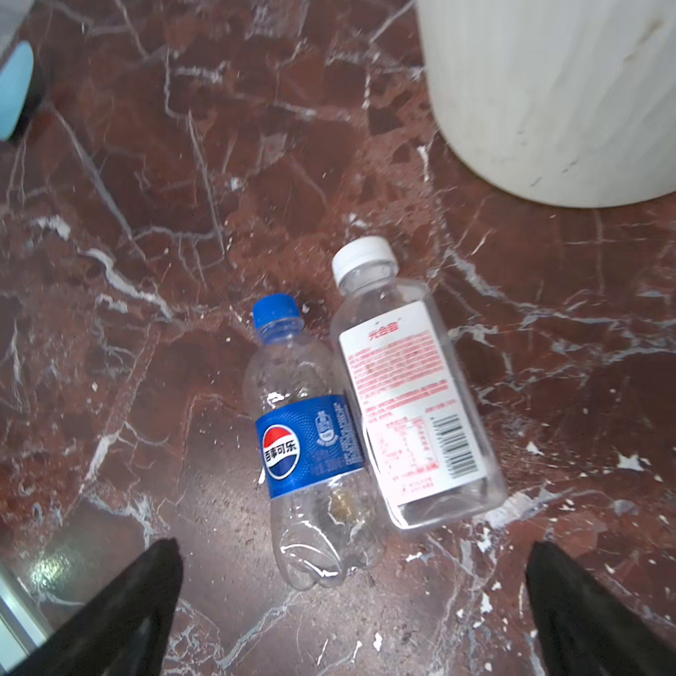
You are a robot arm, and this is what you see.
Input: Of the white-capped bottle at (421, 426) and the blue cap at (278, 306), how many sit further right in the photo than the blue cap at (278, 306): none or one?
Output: one
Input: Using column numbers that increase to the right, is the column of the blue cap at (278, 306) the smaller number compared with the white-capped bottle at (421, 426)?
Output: yes
